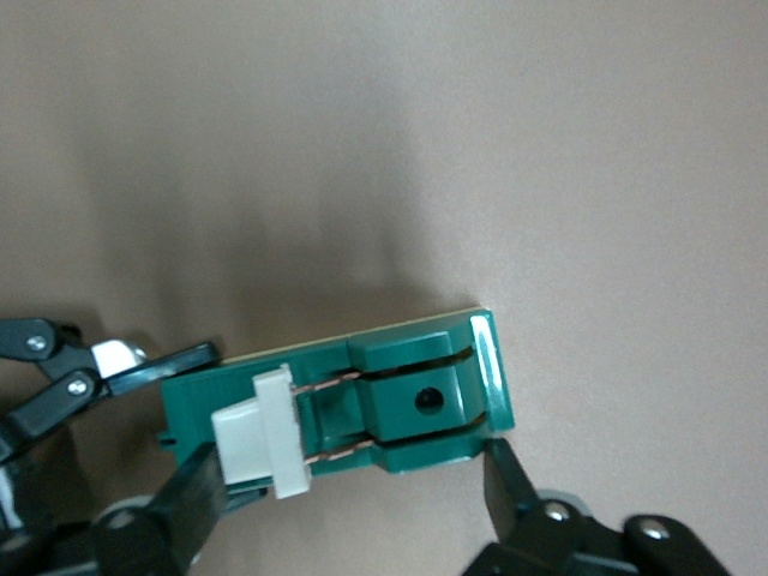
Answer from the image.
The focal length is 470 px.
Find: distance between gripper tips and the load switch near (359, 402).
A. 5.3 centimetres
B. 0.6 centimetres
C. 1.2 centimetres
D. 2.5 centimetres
D. 2.5 centimetres
